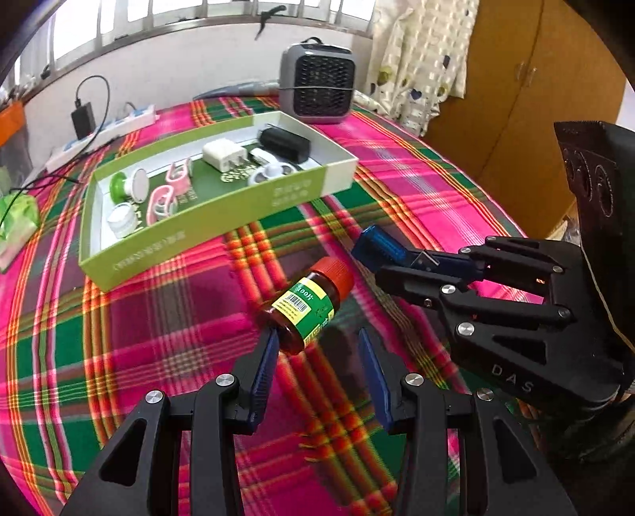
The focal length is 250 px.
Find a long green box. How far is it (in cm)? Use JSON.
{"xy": [109, 262], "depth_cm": 11.7}
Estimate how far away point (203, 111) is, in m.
0.345
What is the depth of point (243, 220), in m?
0.177
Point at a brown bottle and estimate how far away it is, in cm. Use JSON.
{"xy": [307, 307], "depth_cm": 11.3}
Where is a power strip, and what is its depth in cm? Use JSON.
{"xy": [139, 119], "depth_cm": 28.6}
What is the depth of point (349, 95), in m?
0.299
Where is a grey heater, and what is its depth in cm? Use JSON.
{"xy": [316, 72], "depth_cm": 25.5}
